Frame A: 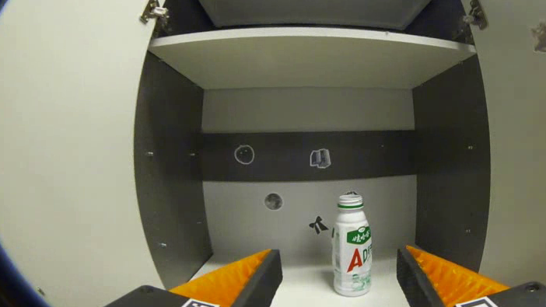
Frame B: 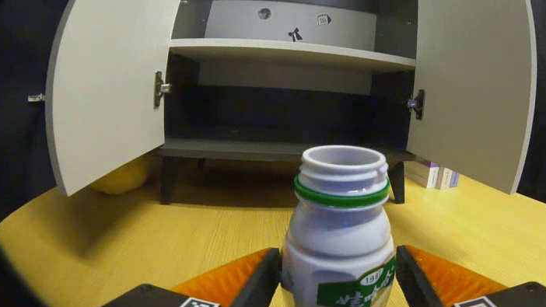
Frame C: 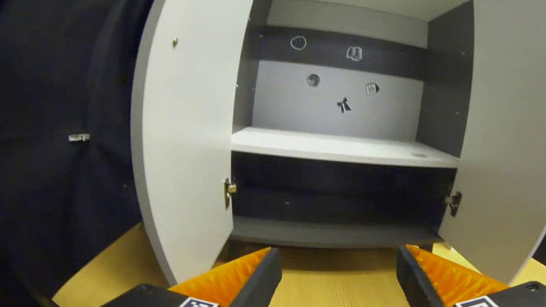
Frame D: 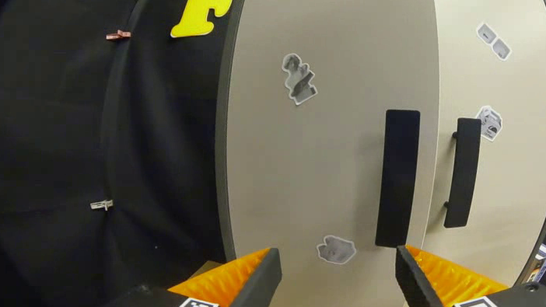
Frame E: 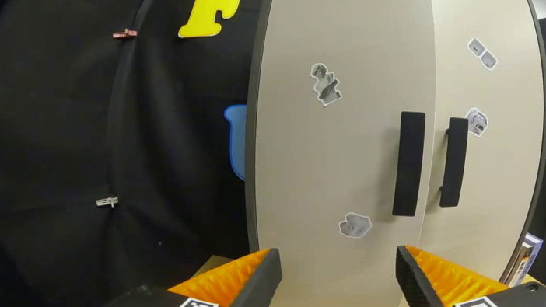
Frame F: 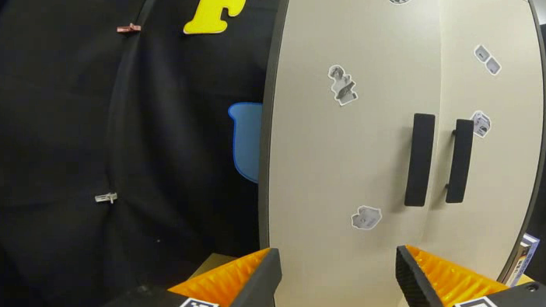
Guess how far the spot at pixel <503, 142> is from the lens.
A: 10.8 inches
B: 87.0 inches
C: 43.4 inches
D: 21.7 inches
A

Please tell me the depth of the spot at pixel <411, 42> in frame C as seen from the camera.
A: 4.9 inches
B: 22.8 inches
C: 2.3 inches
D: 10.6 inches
B

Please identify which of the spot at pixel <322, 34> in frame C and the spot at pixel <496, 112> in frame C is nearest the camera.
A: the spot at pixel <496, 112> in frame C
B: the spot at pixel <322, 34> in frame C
A

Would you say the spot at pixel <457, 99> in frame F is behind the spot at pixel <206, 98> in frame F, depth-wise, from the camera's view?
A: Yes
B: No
B

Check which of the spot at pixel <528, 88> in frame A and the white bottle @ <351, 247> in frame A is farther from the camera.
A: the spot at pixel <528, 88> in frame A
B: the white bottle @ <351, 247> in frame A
B

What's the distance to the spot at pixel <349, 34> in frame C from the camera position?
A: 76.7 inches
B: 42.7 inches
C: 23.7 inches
C

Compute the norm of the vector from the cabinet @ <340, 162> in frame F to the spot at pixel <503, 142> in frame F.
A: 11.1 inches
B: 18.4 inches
A

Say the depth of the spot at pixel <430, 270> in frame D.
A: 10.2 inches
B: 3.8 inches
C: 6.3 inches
B

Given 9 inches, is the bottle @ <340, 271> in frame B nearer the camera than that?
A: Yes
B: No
A

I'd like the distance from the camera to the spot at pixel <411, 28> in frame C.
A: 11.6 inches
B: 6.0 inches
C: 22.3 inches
C

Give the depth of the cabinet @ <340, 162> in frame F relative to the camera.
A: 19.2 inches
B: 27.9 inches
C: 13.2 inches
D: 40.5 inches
C

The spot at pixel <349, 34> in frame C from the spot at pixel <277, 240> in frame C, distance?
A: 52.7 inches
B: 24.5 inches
B

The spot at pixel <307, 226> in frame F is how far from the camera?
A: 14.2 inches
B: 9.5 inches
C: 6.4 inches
A

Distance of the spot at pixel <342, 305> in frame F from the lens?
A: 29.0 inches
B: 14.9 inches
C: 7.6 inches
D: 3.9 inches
B

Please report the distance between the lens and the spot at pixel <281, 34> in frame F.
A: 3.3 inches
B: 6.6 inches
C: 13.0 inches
C

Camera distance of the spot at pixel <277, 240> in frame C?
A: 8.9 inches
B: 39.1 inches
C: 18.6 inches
C

